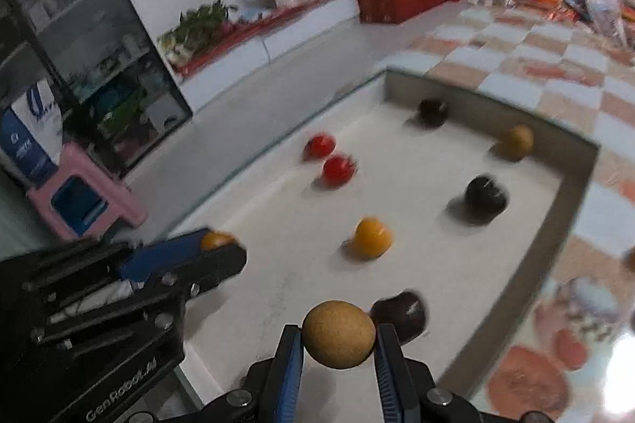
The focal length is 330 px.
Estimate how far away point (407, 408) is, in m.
0.075
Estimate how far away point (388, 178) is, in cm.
23.5
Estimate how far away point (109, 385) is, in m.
0.076
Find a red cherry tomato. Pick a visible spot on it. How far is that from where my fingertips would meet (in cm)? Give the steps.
Where the fingertips would meet: at (339, 344), depth ≈ 12.9 cm
Red cherry tomato: at (340, 168), depth ≈ 22.7 cm
Forward = object depth − fingertip depth = 22.7 − 12.9 = 9.8 cm
Right of the fingertips ≈ 0.1 cm
Down from the fingertips ≈ -9.6 cm
Straight-line distance = √(forward² + right² + down²) = √(9.8² + 0.1² + (-9.6)²) = 13.7 cm
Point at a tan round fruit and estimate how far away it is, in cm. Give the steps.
Location: (337, 331)
Opposite edges: (302, 335), (375, 335)
Span in pixels = 375 − 302 = 73 px
True span ≈ 2.6 cm
Depth = focal length × true span / span in pixels = 330 × 2.6 / 73 = 11.8 cm
